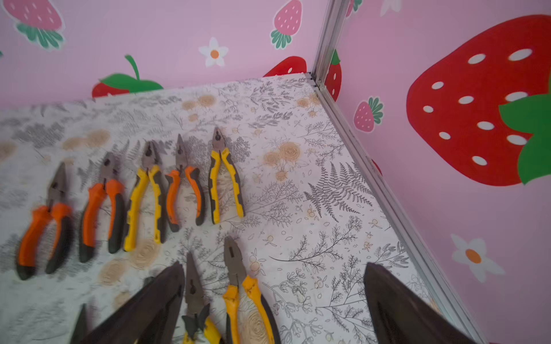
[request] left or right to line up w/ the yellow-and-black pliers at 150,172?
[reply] Left.
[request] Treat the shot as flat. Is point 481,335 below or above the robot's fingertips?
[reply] Below.
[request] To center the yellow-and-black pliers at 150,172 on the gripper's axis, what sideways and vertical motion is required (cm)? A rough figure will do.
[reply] Left: 21 cm, down: 7 cm.
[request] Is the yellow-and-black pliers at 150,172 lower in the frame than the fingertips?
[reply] No.
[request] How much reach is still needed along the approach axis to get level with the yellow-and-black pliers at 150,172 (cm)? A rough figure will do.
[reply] Around 24 cm.
